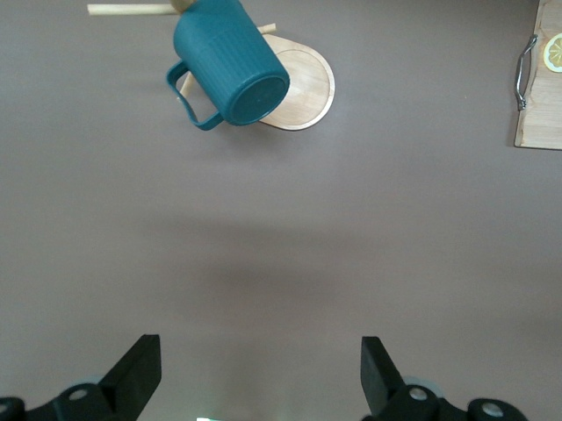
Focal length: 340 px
Where is the teal handle vertically relative to where my hand is pointing, in the wrist camera image?
(1) up 19.5 centimeters
(2) down 19.5 centimeters
Answer:
1
Before grasping the teal handle, does the gripper need to go left?
(1) No
(2) Yes
Answer:
2
what depth is the teal handle at
(1) 35.2 centimeters
(2) 22.5 centimeters
Answer:
1
